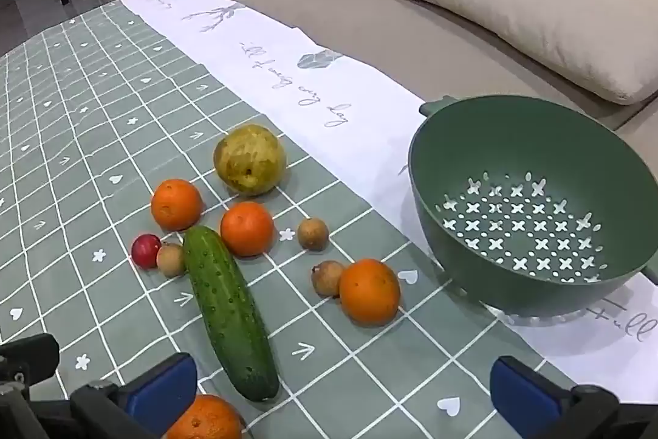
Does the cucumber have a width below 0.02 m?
no

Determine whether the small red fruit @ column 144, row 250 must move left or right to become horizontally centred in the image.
right

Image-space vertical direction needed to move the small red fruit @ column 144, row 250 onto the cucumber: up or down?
down

